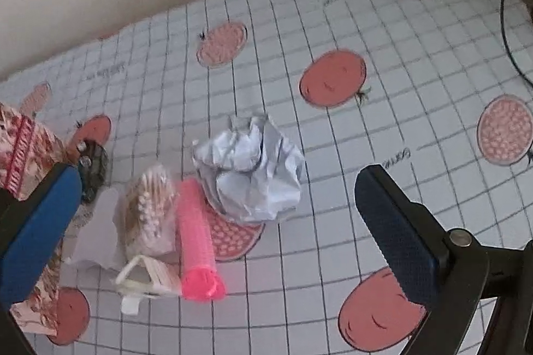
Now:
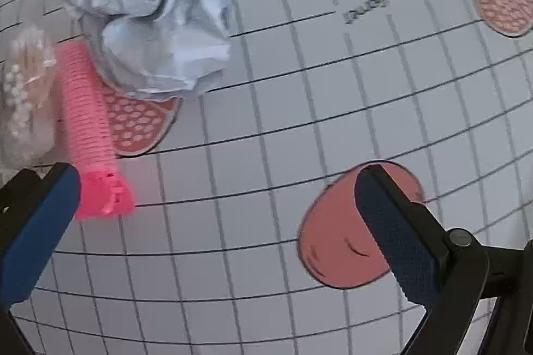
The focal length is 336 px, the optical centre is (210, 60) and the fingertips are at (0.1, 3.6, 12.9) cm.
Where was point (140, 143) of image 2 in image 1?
[233, 252]
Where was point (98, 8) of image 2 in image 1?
[216, 164]
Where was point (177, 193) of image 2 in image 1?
[256, 286]
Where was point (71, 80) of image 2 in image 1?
[187, 206]
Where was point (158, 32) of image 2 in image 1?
[255, 182]
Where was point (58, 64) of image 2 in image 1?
[179, 195]
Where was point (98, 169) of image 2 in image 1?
[204, 267]
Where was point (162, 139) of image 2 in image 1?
[249, 250]
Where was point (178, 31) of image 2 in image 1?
[269, 182]
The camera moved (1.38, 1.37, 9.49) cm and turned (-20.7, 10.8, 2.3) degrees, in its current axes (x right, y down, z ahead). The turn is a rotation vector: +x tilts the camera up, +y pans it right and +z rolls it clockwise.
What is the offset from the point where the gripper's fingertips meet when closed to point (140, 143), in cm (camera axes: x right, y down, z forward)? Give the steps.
In image 1: (233, 252)
Lens distortion: too large to triangulate
Depth ≈ 19.0 cm
Right of the camera ≈ -4.1 cm
Down from the camera ≈ 4.9 cm
From the fingertips = (right, down, depth) - fingertips = (-4.1, 4.9, 19.0) - (0.1, 3.6, 12.9) = (-4.2, 1.3, 6.1) cm
Would closing now pinch that exact spot? no
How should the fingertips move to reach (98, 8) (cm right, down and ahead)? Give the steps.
In image 1: (216, 164)
Lens distortion: too large to triangulate
Depth ≈ 15.7 cm
Right of the camera ≈ -5.5 cm
Down from the camera ≈ -2.6 cm
From the fingertips = (right, down, depth) - fingertips = (-5.5, -2.6, 15.7) - (0.1, 3.6, 12.9) = (-5.6, -6.2, 2.8) cm
Would closing now pinch that exact spot? no
